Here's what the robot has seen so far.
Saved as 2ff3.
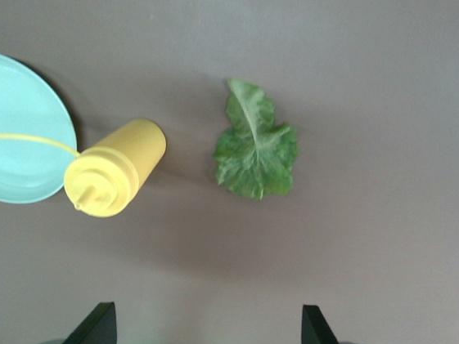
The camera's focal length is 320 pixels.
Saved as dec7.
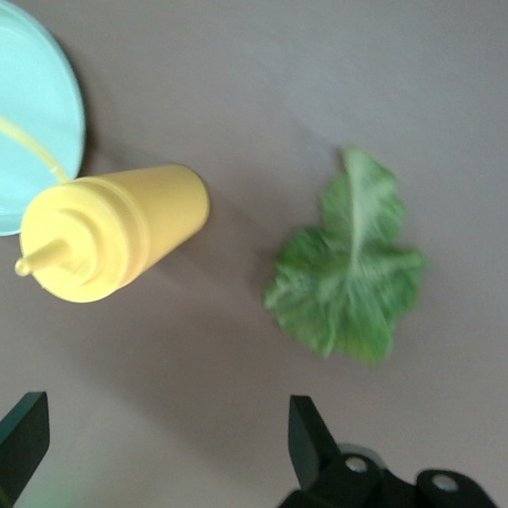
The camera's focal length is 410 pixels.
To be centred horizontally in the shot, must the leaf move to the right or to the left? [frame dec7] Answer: left
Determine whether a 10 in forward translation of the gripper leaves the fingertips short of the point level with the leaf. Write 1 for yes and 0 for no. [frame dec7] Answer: 0
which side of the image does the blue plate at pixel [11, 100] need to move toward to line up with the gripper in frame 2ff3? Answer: right
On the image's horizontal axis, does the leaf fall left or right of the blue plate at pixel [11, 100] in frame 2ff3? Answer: right
